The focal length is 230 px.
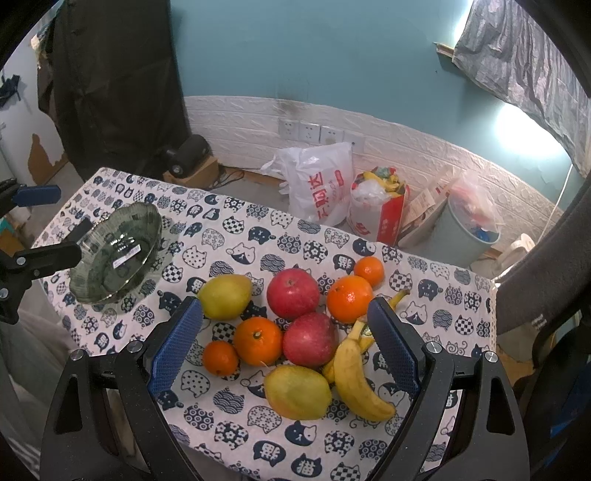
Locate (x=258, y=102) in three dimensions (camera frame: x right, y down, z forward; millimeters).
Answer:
(-108, -529, 767)

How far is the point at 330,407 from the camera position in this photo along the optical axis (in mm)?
232

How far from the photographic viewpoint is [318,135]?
2.563 feet

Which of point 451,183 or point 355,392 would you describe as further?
point 451,183

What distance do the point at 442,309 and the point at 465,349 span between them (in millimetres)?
84

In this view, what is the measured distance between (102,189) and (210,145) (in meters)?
0.63

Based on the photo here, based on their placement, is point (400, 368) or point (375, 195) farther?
point (375, 195)

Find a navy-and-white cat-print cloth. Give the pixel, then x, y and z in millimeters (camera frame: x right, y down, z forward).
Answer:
(259, 237), at (-46, -4, 389)

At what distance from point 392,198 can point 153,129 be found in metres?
0.97

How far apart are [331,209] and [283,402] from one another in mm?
703

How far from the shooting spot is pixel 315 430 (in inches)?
8.15

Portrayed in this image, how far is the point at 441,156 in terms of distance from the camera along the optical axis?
61.8cm

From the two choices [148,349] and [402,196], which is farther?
[402,196]

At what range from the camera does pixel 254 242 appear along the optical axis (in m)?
0.38

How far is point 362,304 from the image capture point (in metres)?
0.27

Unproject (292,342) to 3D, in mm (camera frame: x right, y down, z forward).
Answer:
(8, 119, 245)

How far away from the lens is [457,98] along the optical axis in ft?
1.47

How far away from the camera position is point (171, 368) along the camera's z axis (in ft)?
0.25
